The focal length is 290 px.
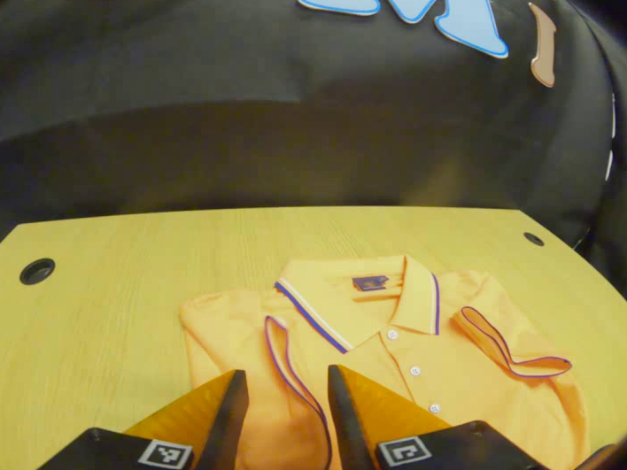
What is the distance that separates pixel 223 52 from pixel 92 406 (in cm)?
45.2

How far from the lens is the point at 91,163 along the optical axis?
0.321 metres

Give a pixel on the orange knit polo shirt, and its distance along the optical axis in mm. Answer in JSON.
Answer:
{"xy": [392, 358], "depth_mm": 201}

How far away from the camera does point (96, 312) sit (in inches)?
7.65

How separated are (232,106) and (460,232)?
0.410m

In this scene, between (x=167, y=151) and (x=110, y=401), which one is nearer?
(x=110, y=401)

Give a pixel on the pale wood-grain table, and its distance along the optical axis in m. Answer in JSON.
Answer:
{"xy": [91, 340], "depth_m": 0.166}

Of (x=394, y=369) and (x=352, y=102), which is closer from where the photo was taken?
(x=394, y=369)

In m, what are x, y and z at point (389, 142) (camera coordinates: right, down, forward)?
(0.123, -0.169, 0.422)

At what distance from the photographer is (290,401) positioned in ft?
0.521

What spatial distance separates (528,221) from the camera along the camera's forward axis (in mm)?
545

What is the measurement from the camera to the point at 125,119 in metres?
0.303

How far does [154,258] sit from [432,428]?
0.305 metres

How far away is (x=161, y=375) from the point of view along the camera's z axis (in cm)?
15.8

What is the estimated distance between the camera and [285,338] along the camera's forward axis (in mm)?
203

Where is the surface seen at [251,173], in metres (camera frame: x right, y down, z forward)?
(-0.091, -0.105, 0.403)

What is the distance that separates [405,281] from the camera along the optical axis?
11.09 inches

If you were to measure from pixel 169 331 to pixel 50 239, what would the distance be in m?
0.281

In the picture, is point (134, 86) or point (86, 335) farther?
point (134, 86)
